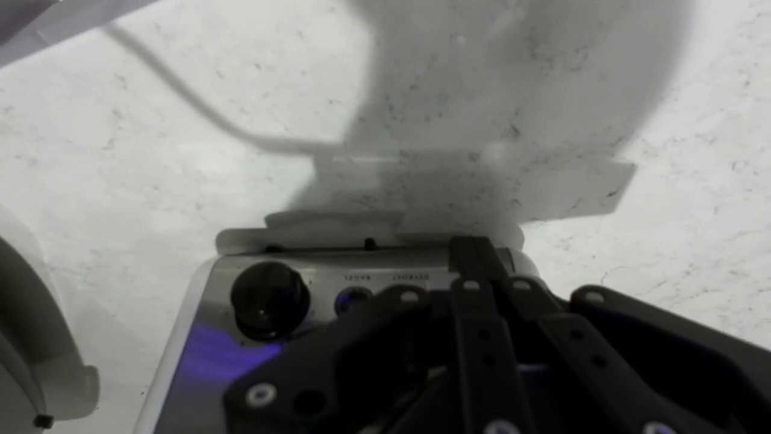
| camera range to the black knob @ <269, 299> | 16 cm |
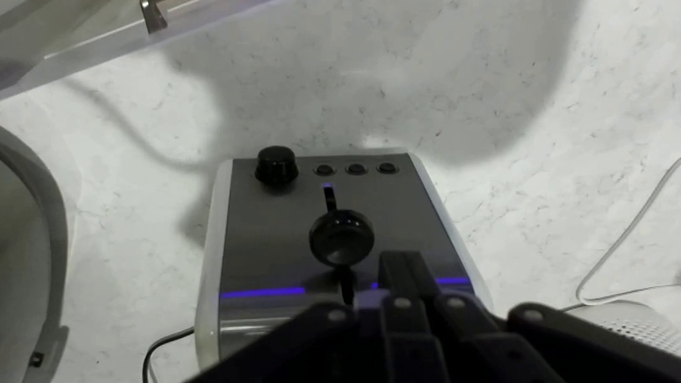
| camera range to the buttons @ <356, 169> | 32 cm |
